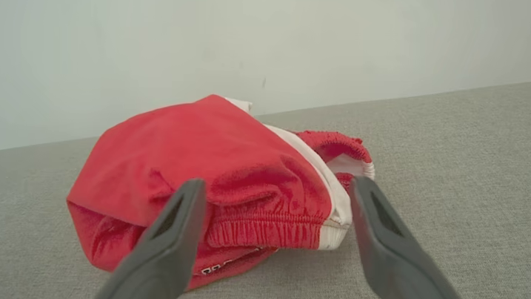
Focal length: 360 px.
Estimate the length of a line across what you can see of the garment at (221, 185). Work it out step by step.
True size: about 20.0 cm
Opposite edges: (75, 226), (362, 146)
Apparent size = sqrt((362 - 75)^2 + (226 - 146)^2) = 298 px
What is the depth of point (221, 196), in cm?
18.1
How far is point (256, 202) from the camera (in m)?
0.191
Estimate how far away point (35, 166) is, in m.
0.447
